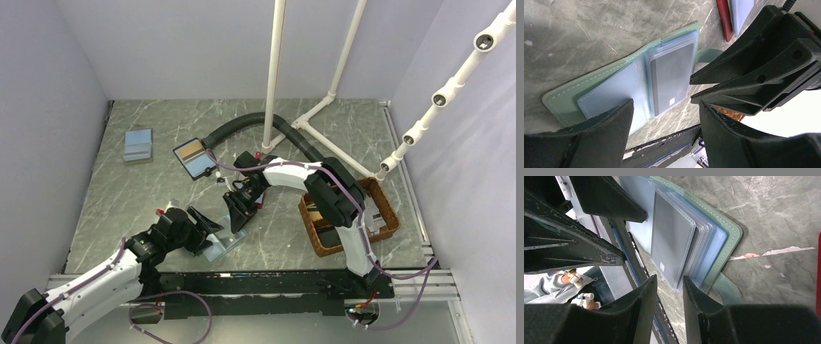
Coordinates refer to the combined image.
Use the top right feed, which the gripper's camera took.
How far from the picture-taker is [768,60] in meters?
0.16

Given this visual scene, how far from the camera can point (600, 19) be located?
3.83 inches

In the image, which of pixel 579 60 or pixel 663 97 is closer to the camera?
pixel 579 60

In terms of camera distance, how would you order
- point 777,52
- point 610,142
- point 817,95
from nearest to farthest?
1. point 610,142
2. point 777,52
3. point 817,95

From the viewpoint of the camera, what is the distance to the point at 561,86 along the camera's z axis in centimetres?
10.0

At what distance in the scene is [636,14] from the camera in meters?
0.11

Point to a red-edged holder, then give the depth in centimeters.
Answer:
(724, 17), 20.5 centimeters

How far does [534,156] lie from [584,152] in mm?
22

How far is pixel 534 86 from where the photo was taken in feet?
0.29

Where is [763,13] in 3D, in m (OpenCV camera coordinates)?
(0.093, -0.073, 0.153)

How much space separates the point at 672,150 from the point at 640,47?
0.976ft

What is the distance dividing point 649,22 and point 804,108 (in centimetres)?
78.1

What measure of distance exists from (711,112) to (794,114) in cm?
74.4

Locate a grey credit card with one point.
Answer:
[670, 79]

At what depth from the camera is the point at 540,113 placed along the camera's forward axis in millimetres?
100

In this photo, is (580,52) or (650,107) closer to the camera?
(580,52)

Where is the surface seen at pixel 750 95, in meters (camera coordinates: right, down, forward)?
(0.089, 0.012, 0.171)

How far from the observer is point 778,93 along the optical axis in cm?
14.5

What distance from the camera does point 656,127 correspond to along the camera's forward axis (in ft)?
0.78
